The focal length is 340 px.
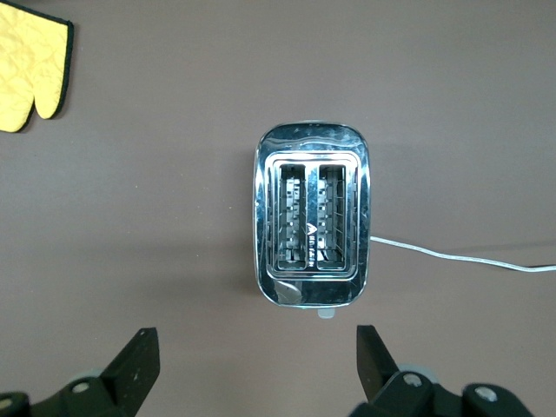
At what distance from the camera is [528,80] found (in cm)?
59.8

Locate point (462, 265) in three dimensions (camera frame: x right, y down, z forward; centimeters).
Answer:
(33.7, 10.3, 61.7)

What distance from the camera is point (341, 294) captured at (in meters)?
0.445

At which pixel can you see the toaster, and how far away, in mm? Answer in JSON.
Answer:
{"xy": [313, 226], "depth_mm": 447}

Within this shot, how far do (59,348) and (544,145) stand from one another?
991mm

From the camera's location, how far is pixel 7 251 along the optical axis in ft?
2.112

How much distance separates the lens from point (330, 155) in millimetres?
435

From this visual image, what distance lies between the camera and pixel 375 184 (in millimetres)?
616

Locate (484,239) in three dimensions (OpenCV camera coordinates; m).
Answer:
(0.376, 0.054, 0.614)

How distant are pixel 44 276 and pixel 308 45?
0.666m

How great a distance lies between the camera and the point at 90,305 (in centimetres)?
64.6

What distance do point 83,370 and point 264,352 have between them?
358 mm

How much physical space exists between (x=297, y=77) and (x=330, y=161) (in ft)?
0.829

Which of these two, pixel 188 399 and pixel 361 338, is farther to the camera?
pixel 188 399

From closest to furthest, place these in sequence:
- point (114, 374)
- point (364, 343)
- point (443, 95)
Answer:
point (114, 374), point (364, 343), point (443, 95)

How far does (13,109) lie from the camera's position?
2.010 feet

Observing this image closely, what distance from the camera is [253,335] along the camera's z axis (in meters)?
0.639

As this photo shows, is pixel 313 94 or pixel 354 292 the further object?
pixel 313 94
